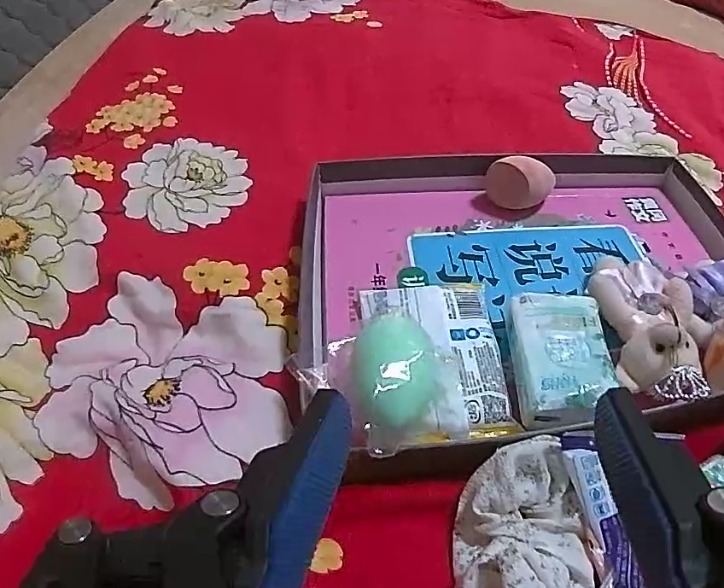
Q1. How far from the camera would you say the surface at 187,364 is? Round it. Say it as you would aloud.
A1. twenty-eight centimetres

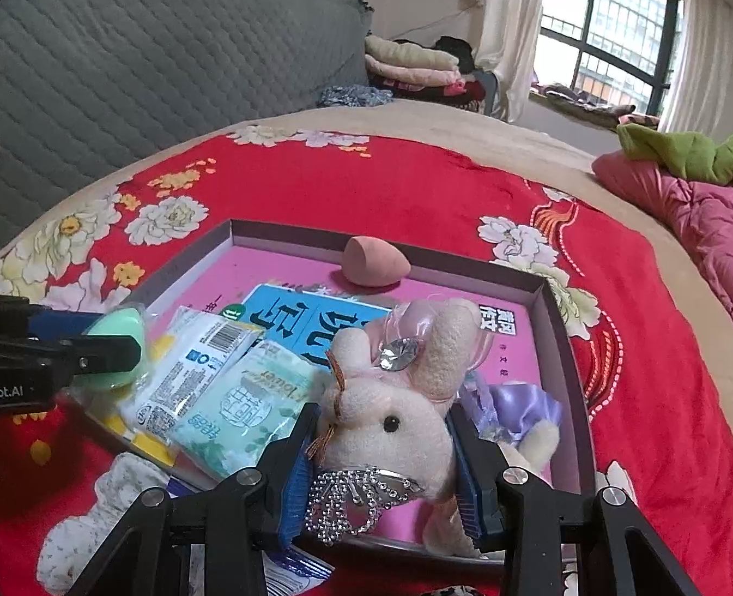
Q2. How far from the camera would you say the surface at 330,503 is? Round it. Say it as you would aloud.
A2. eight centimetres

